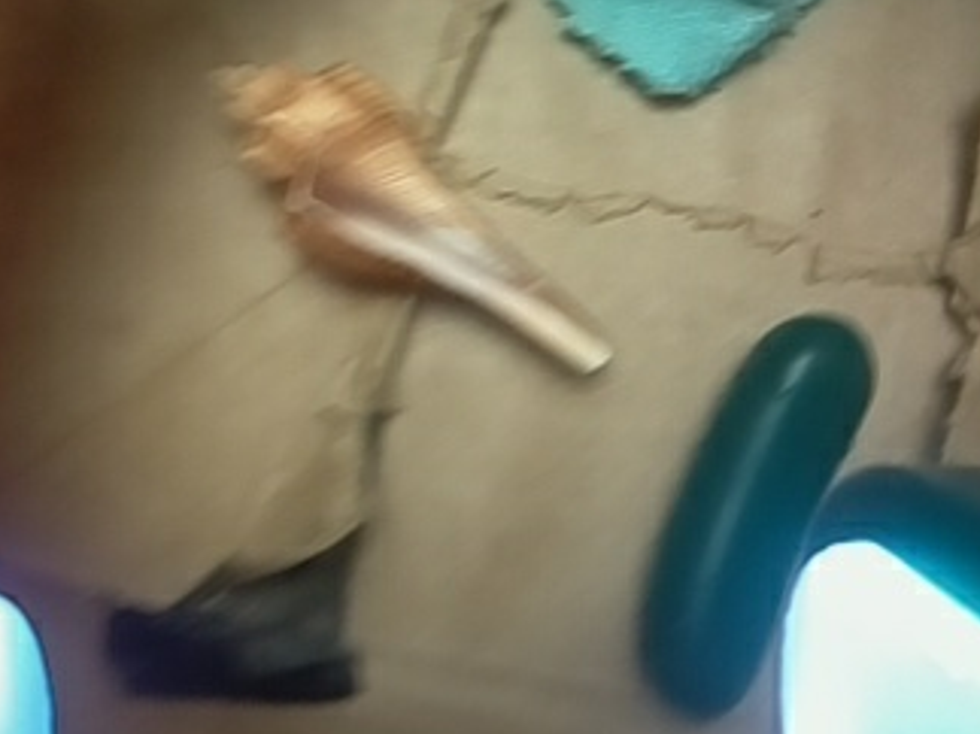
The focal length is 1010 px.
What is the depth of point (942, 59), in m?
0.193
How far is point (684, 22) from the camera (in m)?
0.194
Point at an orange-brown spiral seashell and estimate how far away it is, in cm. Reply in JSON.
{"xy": [383, 207], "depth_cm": 18.0}
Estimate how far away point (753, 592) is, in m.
0.173
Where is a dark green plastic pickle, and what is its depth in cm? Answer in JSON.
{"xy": [750, 511], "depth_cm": 17.3}
